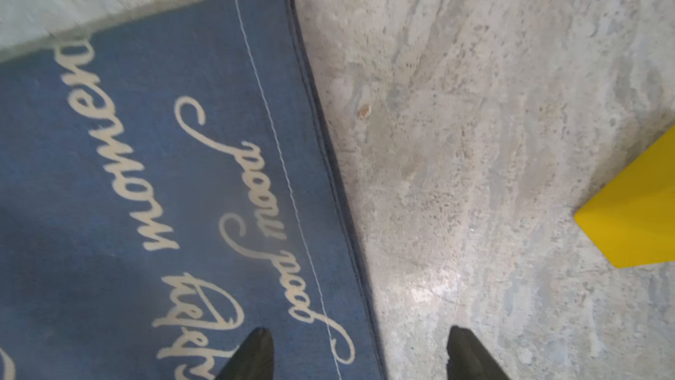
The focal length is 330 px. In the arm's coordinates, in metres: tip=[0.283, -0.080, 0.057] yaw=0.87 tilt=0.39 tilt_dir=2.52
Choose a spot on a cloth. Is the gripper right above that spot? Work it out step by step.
Cloth: at (124, 216)
Spot straight below the gripper: (368, 267)
Gap right in the image ≈ -0.101 m
Gap up in the image ≈ 0.020 m
Image right, in the arm's axes = (cos(yaw), sin(yaw)) = (cos(0.87), sin(0.87)) = (0.645, 0.764)
Image up, in the arm's axes = (-sin(yaw), cos(yaw)) = (-0.764, 0.645)
Move = gap right × image right + gap up × image up = -0.101 × (0.645, 0.764) + 0.020 × (-0.764, 0.645) = (-0.080, -0.064) m
New position = tip + move = (0.283, -0.080) + (-0.080, -0.064) = (0.203, -0.144) m
Distance to move = √((-0.080)² + (-0.064)²) = 0.102 m
Lined up (within 0.02 m)? 0.102 ≥ 0.02, so no
